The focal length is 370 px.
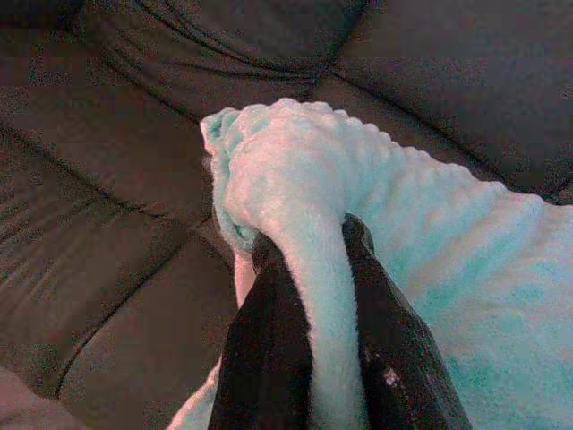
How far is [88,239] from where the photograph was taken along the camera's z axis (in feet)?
1.489

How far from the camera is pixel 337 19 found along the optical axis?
2.180 feet

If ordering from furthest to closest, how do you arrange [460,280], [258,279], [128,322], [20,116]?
[20,116] → [128,322] → [460,280] → [258,279]

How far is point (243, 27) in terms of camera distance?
66.1cm

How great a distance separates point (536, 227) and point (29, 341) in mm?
464

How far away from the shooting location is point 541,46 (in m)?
0.608

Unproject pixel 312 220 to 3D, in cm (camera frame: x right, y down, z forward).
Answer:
(0.4, 0.1, 6.9)

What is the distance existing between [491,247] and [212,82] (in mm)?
665

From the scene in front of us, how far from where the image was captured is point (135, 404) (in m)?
0.387

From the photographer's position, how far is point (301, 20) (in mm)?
657

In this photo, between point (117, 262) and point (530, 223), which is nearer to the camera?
point (530, 223)

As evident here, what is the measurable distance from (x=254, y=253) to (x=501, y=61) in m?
0.716

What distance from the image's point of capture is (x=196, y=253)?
522mm

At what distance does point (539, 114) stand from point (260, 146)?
2.368 ft

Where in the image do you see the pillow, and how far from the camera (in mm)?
(304, 189), 78 mm

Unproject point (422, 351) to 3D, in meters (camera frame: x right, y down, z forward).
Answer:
(0.021, 0.022, 0.058)

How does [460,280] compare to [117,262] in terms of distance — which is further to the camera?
[117,262]

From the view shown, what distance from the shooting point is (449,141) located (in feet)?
2.355
